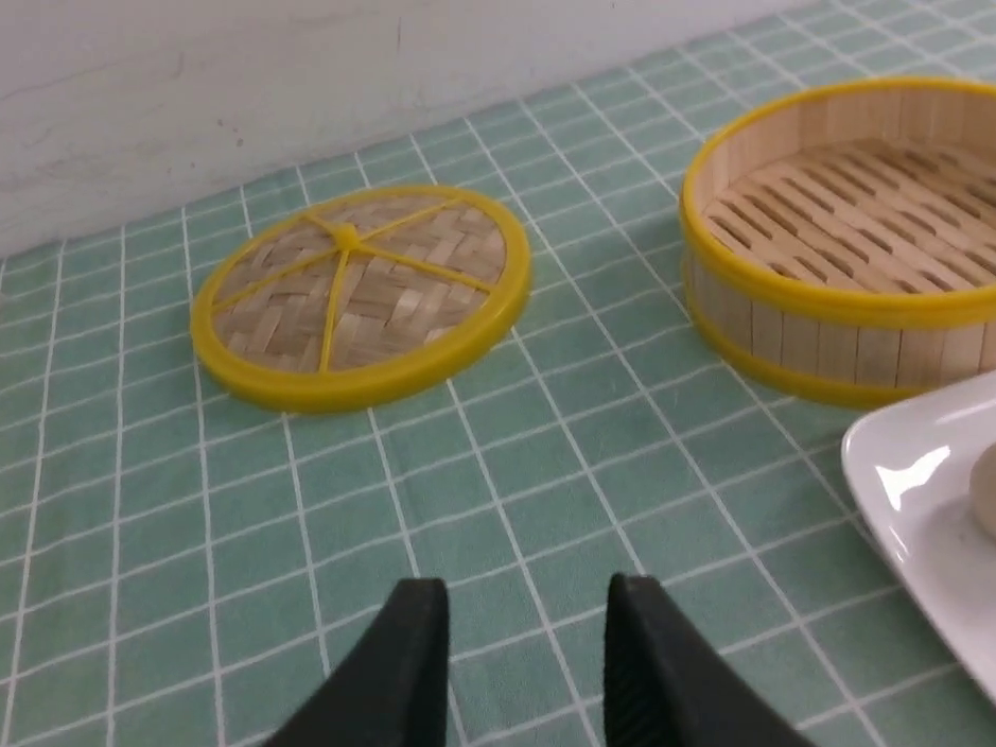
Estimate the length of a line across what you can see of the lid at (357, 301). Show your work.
Actual size ≈ 21.7 cm
Edges: (196, 351), (527, 249)
Apparent size = √((527 − 196)² + (351 − 249)²) = 346 px
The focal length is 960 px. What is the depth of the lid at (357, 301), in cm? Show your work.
Distance = focal length × actual size ÷ apparent size = 960 × 21.7 ÷ 346 = 60.2 cm
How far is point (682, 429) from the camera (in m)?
0.503
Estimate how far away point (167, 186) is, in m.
0.778
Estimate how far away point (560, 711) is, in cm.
39.1
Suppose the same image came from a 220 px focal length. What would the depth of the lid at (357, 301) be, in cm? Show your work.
Distance = focal length × actual size ÷ apparent size = 220 × 21.7 ÷ 346 = 13.8 cm
